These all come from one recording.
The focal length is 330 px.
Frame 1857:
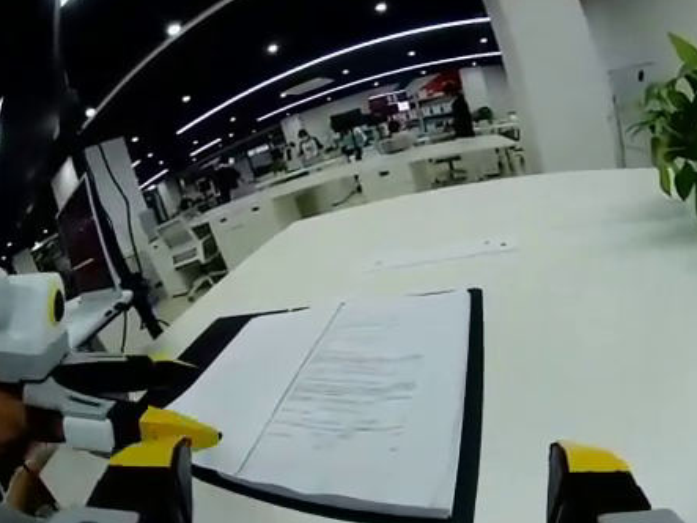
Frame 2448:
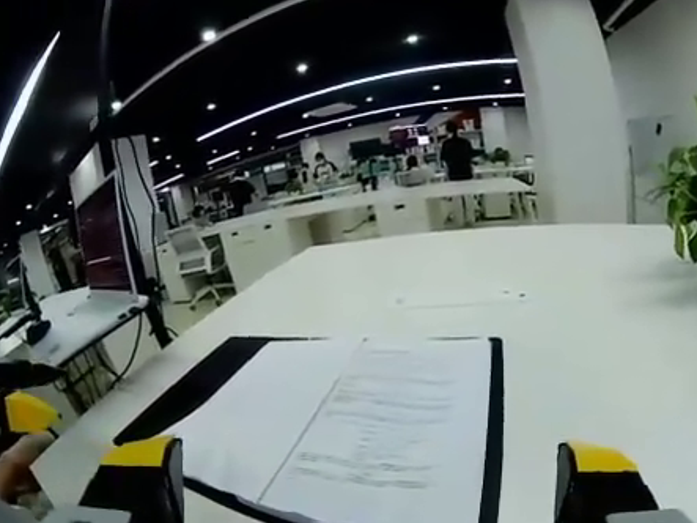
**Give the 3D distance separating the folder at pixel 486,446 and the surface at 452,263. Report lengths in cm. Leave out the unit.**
55.7

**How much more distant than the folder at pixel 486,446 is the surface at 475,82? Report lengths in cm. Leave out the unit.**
501.7

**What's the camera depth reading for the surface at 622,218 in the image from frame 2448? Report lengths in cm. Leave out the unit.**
213.4

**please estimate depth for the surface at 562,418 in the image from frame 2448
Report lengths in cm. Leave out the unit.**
25.0

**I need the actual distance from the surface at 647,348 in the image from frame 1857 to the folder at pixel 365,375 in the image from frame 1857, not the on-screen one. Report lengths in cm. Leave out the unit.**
29.4

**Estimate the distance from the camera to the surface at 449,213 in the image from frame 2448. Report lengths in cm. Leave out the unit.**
461.7

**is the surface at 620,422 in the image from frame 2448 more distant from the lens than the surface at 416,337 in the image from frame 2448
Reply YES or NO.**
NO

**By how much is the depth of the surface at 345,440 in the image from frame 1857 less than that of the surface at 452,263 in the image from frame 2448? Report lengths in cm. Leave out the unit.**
51.9

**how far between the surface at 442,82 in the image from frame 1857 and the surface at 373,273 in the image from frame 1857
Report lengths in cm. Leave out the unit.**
651.4

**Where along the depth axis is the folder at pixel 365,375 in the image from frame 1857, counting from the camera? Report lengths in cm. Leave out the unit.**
31.9

